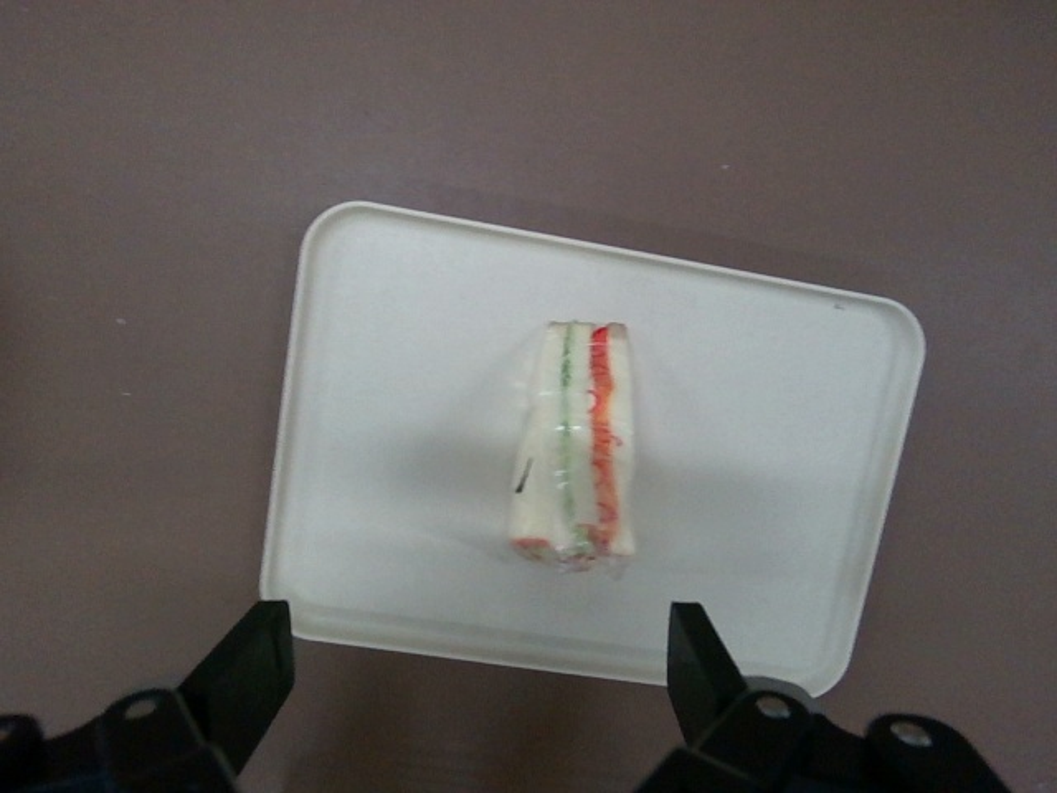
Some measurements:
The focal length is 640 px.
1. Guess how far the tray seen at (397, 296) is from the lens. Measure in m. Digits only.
0.38
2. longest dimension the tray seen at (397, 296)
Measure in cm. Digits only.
38
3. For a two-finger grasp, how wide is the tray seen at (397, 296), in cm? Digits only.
27
